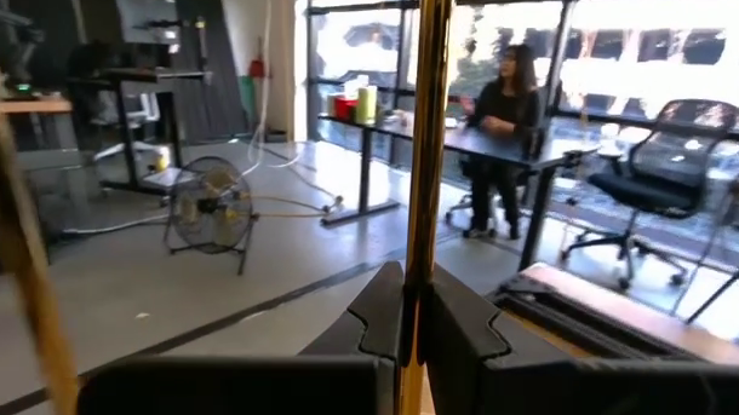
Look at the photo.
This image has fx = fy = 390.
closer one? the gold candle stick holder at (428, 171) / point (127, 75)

The gold candle stick holder at (428, 171) is nearer.

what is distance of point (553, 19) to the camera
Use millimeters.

Approximately 3070 millimeters.

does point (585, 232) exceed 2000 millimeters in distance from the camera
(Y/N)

Y

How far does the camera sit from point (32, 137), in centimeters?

Roughly 215.8 centimeters from the viewpoint.

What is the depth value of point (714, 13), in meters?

Somewhere near 2.462 meters.

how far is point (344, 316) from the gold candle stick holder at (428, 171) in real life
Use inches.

Somewhere around 1.3 inches.

